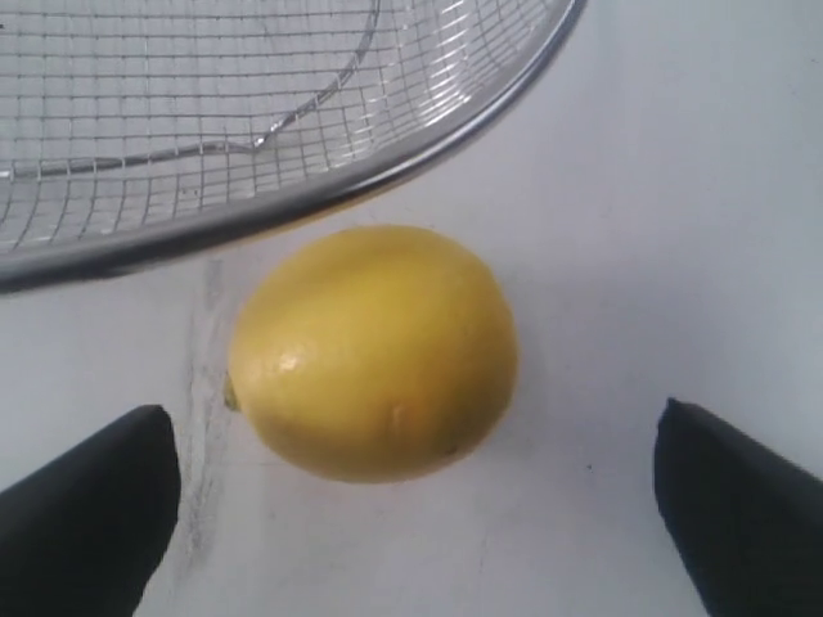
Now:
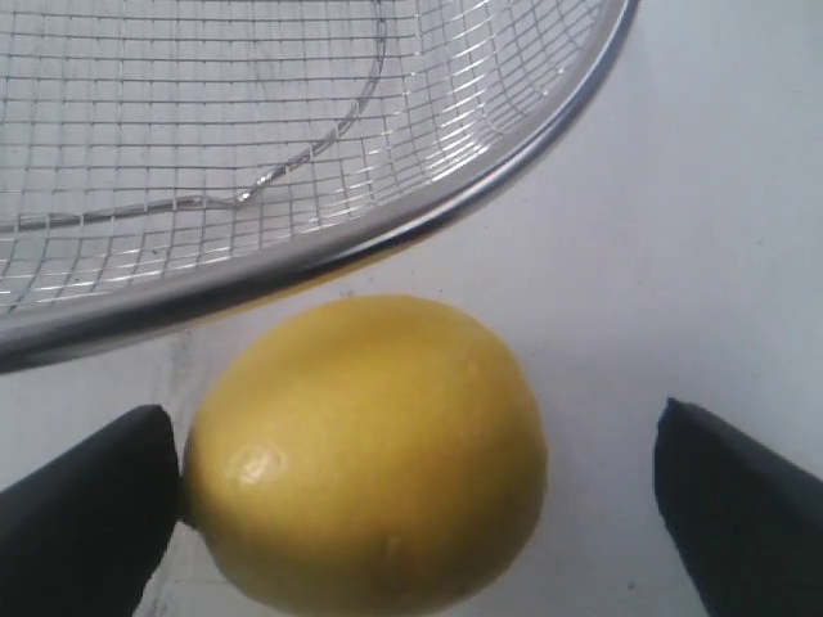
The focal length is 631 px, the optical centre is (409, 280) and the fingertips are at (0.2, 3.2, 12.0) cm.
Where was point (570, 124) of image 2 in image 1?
[539, 75]
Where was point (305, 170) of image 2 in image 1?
[312, 117]
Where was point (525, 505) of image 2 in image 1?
[501, 388]
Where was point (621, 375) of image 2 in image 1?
[595, 294]
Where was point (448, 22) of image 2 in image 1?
out of view
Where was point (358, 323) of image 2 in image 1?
[365, 247]
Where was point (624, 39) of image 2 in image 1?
[584, 5]
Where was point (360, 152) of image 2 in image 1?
[360, 100]
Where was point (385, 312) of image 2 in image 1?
[387, 237]
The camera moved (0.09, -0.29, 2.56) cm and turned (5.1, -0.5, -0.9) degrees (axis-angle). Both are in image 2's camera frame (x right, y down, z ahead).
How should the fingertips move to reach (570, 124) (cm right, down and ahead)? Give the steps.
In image 1: (539, 75)
Lens distortion: small
Corrected for the turn = (539, 75) rotated by (-5.1, 0.5, 0.9) degrees = (544, 137)
Parallax in x = 544 - 570 = -26 px
Pixels from centre = 544 - 409 = 135 px
Depth = (focal length * move right - pixels from centre * move ahead) / parallax = (631 * 0.09 - 135 * 2.56) / (-26) = (56.79 - 345.6) / (-26) = -288.81 / (-26) = 11.1 cm
Right of the camera = (x - centre x) * depth / focal length = (570 - 409) * 11.1 / 631 = 2.8 cm
Down from the camera = (y - centre y) * depth / focal length = (124 - 280) * 11.1 / 631 = -2.7 cm
From the fingertips = (right, down, depth) - fingertips = (2.8, -2.7, 11.1) - (0.2, 3.2, 12.0) = (2.6, -5.9, -0.9) cm
Between the fingers? no
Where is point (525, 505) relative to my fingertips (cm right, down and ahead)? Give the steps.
In image 1: (501, 388)
Lens distortion: small
Corrected for the turn = (501, 388) rotated by (-5.1, 0.5, 0.9) degrees = (506, 449)
Parallax in y = 449 - 505 = -56 px
Pixels from centre = 449 - 280 = 169 px
Depth = (focal length * move down - pixels from centre * move ahead) / parallax = (631 * (-0.29) - 169 * 2.56) / (-56) = (-182.99 - 432.64) / (-56) = -615.63 / (-56) = 11.0 cm
Right of the camera = (x - centre x) * depth / focal length = (525 - 409) * 11.0 / 631 = 2.0 cm
Down from the camera = (y - centre y) * depth / focal length = (505 - 280) * 11.0 / 631 = 3.9 cm
From the fingertips = (right, down, depth) - fingertips = (2.0, 3.9, 11.0) - (0.2, 3.2, 12.0) = (1.8, 0.7, -1.0) cm
Between the fingers? yes
